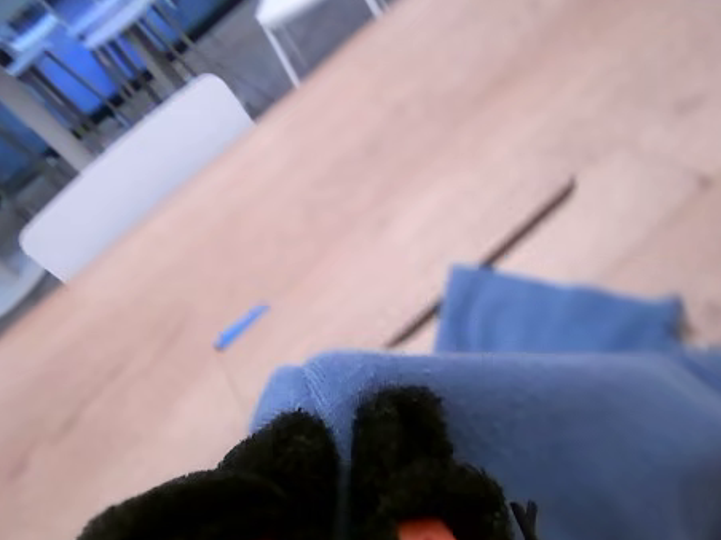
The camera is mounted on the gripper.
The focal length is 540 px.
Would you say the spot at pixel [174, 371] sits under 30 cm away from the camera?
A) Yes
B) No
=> B)
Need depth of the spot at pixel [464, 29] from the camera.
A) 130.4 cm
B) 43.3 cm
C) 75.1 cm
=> C)
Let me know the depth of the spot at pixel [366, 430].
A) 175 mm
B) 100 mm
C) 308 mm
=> B)
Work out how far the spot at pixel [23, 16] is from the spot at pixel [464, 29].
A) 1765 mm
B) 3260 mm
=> B)
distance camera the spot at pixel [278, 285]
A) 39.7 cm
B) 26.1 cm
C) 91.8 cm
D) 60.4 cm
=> D)
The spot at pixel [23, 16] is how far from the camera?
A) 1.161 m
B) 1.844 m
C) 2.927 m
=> C)
